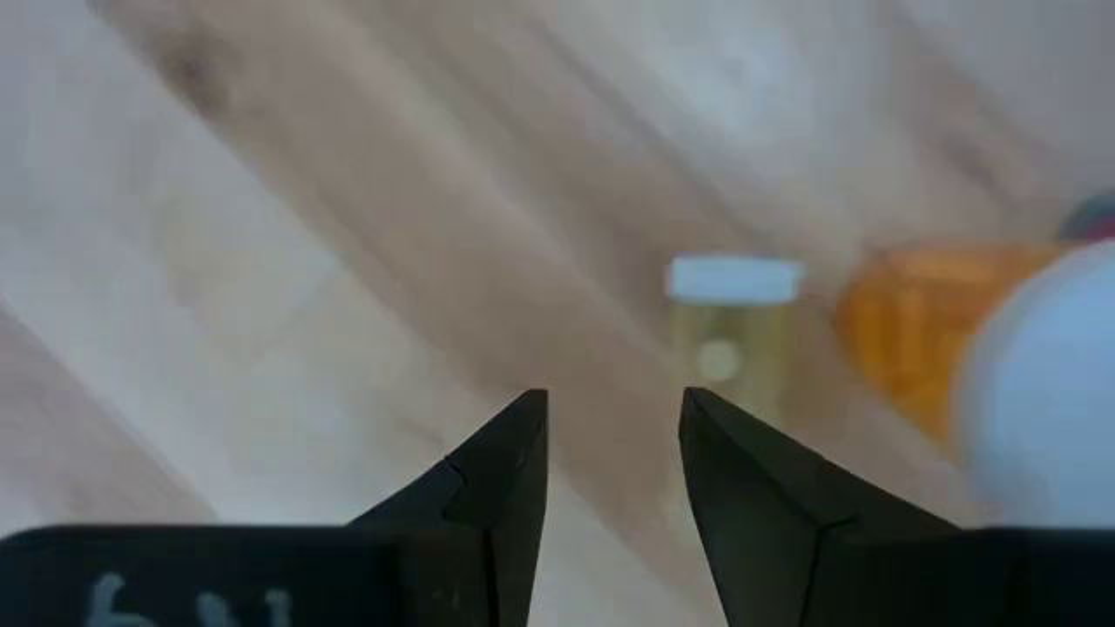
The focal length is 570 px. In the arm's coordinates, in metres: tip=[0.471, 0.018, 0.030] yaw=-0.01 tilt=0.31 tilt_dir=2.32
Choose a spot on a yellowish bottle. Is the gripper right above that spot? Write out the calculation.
Yellowish bottle: at (732, 323)
Spot straight below the gripper: (631, 375)
Gap right in the picture ~ 0.023 m
Gap up in the picture ~ 0.014 m
Picture right, in the arm's axes = (cos(yaw), sin(yaw)) = (cos(-0.01), sin(-0.01)) = (1.000, -0.010)
Picture up, in the arm's axes = (-sin(yaw), cos(yaw)) = (0.010, 1.000)
Move = gap right * picture right + gap up * picture up = 0.023 * (1.000, -0.010) + 0.014 * (0.010, 1.000) = (0.023, 0.014) m
Target = tip + move = (0.471, 0.018) + (0.023, 0.014) = (0.494, 0.032) m
Length of the move = sqrt(0.023**2 + 0.014**2) = 0.027 m
Lined up (within 0.02 m)? 0.027 >= 0.02, so no
